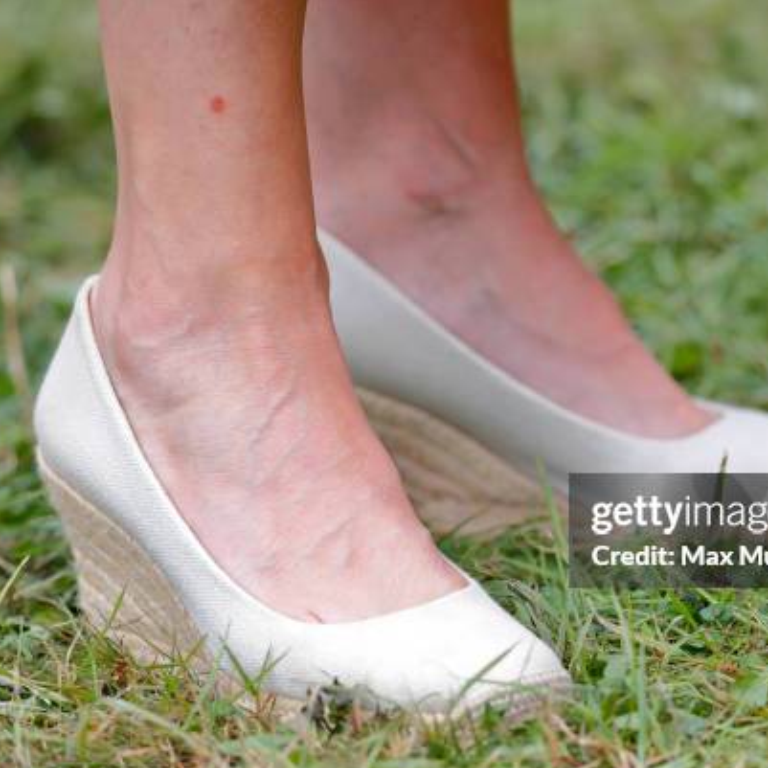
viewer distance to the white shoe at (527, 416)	1024 mm
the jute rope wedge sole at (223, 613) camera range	856 mm
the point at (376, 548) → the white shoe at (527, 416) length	184 mm
